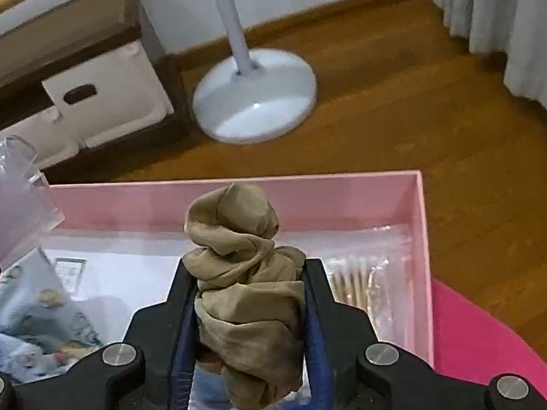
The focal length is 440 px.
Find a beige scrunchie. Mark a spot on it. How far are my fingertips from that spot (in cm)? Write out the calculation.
Where the fingertips would meet: pixel (249, 281), depth ≈ 12.9 cm
Beige scrunchie: pixel (250, 302), depth ≈ 9.7 cm
Ahead = object depth - fingertip depth = 9.7 - 12.9 = -3.2 cm
Right of the fingertips ≈ 0.0 cm
Down from the fingertips ≈ -0.4 cm
Total distance = √(ahead² + right² + down²) = √((-3.2)² + 0.0² + (-0.4)²) = 3.2 cm
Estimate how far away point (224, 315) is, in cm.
9.6
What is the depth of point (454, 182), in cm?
103.7
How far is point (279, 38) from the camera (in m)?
1.551
